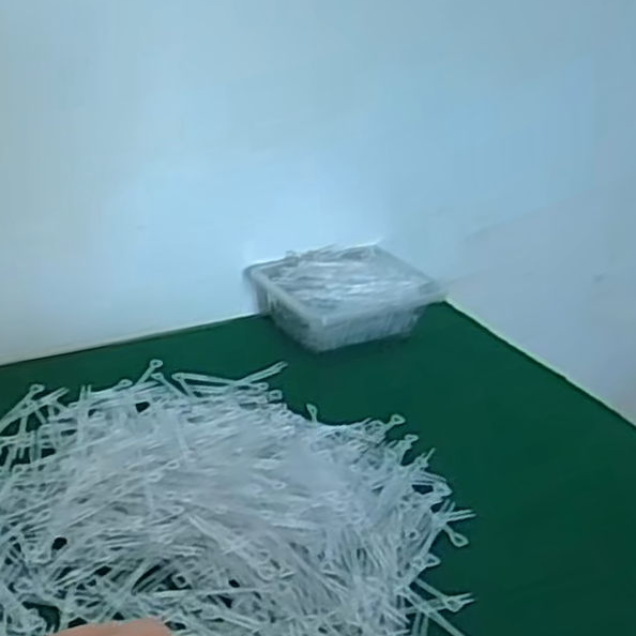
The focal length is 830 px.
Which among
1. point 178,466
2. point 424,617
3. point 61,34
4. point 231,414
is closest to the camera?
point 424,617

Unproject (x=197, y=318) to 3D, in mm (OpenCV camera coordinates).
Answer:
(-130, 1, 898)

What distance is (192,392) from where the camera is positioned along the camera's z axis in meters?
0.740

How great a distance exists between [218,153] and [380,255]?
0.205 metres

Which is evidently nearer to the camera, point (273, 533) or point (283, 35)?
point (273, 533)

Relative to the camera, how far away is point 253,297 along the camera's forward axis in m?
0.880

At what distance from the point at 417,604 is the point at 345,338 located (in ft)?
1.047

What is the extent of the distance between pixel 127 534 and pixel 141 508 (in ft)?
0.080

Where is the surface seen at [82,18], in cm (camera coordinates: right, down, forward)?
(-24.2, -30.7, 86.5)

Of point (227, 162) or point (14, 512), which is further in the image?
point (227, 162)

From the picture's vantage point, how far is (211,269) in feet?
2.944

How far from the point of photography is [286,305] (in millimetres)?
815

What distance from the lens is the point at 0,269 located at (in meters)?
0.877

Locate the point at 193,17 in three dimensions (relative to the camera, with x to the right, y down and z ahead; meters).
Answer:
(-0.132, -0.317, 0.898)

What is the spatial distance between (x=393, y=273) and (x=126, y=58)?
0.357 meters

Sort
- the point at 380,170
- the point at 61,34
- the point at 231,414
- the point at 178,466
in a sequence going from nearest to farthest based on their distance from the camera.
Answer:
1. the point at 178,466
2. the point at 231,414
3. the point at 61,34
4. the point at 380,170

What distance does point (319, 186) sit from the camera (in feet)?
3.031

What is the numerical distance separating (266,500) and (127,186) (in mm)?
441

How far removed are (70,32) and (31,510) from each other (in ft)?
1.708

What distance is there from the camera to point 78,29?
0.867 meters

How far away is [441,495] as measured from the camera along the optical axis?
65.5 cm

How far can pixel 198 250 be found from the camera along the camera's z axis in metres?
0.898

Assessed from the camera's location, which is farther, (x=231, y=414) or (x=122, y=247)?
(x=122, y=247)
